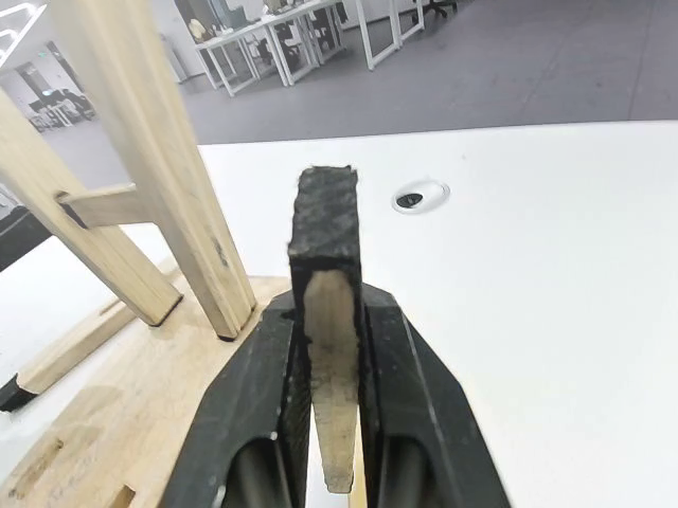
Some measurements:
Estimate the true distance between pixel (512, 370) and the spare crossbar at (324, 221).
About 7in apart.
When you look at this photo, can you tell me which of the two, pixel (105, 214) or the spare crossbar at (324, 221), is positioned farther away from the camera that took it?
Pixel (105, 214) lies farther out.
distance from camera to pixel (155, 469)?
Depth: 7in.
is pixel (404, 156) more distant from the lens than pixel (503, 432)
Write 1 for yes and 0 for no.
1
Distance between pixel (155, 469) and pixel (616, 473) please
9in
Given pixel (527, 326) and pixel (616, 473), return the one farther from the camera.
It's pixel (527, 326).
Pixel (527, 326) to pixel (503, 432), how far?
Around 3in, point to point.
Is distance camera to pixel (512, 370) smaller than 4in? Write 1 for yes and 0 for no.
0
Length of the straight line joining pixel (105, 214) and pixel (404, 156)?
It's about 12in.
